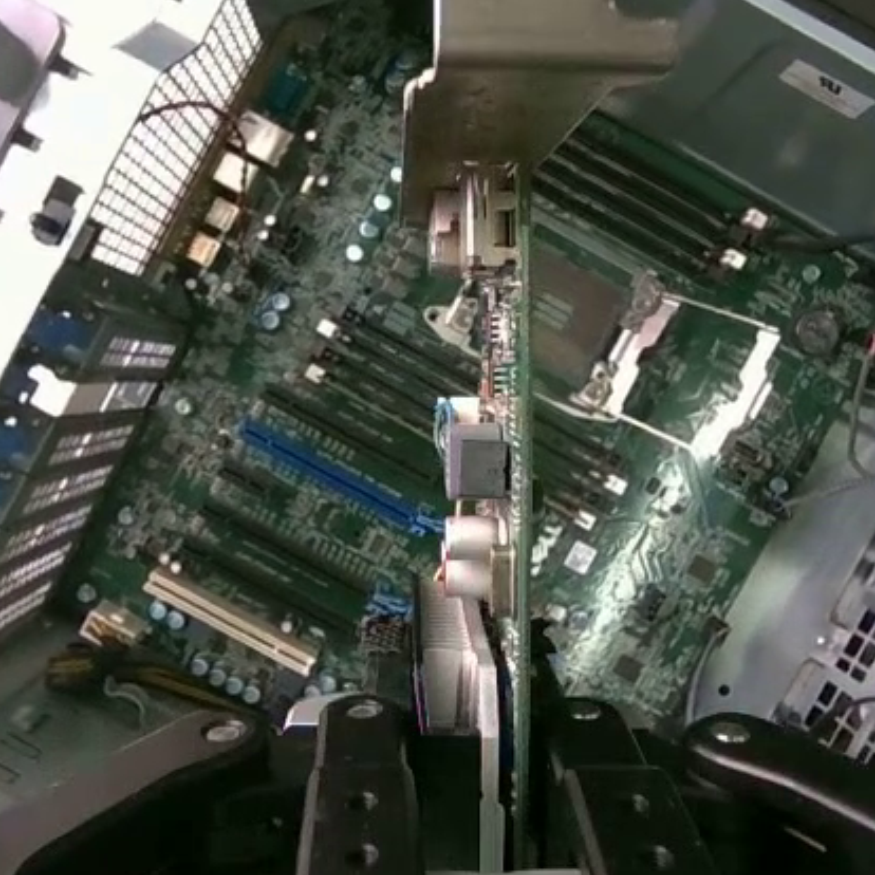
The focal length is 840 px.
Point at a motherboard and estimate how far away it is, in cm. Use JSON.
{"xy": [681, 370], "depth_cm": 39.2}
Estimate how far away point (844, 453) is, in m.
0.398
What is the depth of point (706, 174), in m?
0.387
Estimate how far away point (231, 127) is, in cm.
35.7
